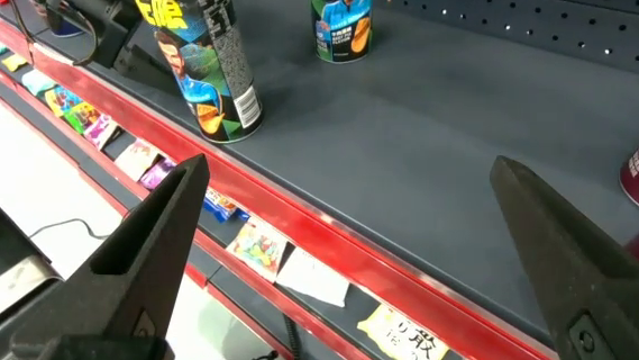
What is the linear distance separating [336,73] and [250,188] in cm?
16.3

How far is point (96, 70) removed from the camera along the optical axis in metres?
0.465

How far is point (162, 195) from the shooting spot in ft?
0.334

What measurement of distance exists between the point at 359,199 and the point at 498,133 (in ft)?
0.459

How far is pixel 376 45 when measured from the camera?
1.392ft

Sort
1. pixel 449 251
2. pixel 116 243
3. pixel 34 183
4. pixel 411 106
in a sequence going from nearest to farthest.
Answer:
1. pixel 116 243
2. pixel 449 251
3. pixel 411 106
4. pixel 34 183

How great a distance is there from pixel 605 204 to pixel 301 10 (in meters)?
0.410

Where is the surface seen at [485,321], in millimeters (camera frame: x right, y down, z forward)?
(104, 89, 232)

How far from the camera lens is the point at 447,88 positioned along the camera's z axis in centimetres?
36.7

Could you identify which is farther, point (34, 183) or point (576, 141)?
point (34, 183)

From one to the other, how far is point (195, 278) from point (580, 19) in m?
1.179

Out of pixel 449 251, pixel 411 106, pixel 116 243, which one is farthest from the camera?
pixel 411 106

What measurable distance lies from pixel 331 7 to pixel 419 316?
0.291 meters

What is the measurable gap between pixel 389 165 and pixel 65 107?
110.5 cm

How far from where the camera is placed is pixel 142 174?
901mm

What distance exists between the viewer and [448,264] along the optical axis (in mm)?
251

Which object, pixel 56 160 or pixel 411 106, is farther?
pixel 56 160

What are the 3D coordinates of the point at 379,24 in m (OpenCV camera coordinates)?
(0.072, -0.191, 0.454)

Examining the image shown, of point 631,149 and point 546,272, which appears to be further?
point 631,149

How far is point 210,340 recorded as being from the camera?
3.806 ft

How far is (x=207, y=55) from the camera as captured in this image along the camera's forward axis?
27.0cm

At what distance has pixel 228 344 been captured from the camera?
3.749 ft

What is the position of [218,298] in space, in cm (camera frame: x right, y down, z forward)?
(-32.6, 38.1, 118.1)
